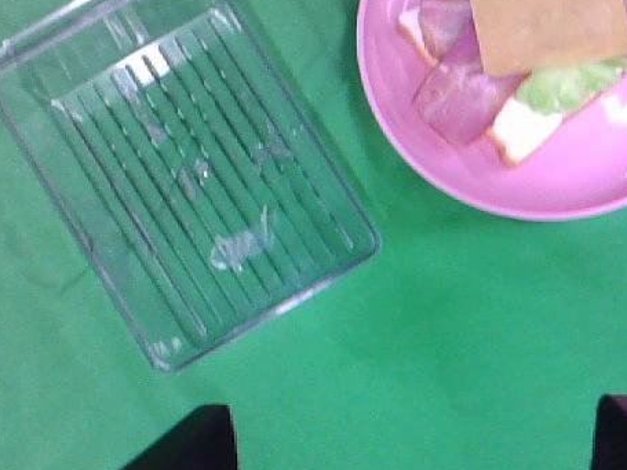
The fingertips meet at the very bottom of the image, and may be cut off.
The remaining forward travel before the fingers are even with the sandwich is 28.7 cm.
I need to move sideways to line up with the sandwich, and the move is 6.7 cm to the right.
From the hand camera's perspective, the sandwich is offset from the gripper centerline by 5.5 cm up.
